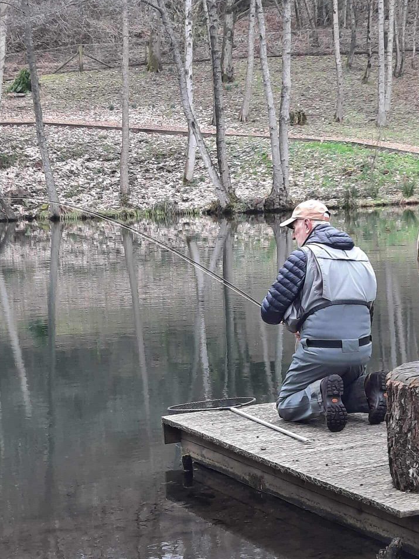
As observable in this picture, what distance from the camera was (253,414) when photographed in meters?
6.02

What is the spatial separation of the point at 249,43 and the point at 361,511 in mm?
34253

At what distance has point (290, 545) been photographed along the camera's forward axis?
451 centimetres

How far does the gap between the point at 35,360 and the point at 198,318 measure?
8.42ft

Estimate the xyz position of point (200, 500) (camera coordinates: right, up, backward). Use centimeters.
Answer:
(-6, -133, -528)

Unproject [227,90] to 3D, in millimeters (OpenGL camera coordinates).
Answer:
(862, 9277, -42733)

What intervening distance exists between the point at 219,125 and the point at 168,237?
7.67 meters

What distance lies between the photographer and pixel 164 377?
8.28m

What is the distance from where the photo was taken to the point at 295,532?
4.65m

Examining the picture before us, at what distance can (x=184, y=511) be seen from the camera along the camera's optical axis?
510 centimetres

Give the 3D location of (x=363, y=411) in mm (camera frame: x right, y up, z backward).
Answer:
(1009, -863, -5711)

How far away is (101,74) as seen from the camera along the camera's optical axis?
4612cm

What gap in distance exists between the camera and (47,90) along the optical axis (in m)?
43.4

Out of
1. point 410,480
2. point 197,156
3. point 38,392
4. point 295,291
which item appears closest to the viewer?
point 410,480

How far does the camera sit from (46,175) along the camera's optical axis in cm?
2738

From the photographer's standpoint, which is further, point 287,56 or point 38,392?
point 287,56

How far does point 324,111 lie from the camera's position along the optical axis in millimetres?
40041

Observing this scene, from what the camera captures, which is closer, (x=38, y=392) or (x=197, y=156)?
(x=38, y=392)

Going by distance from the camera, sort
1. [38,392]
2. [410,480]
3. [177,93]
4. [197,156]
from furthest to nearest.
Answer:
[177,93], [197,156], [38,392], [410,480]

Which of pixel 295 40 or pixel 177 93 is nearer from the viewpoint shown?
pixel 177 93

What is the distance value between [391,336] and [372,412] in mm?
4017

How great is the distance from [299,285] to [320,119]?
34.3 metres

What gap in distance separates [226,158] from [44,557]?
78.4ft
